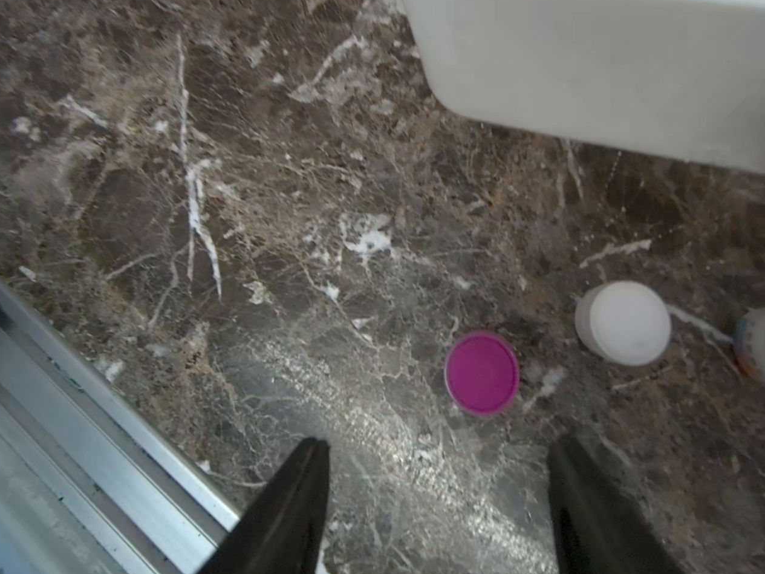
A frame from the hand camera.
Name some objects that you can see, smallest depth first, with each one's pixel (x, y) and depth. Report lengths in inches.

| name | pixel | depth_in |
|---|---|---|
| white capped bottle | [627, 323] | 6.8 |
| magenta bottle cap | [482, 375] | 7.0 |

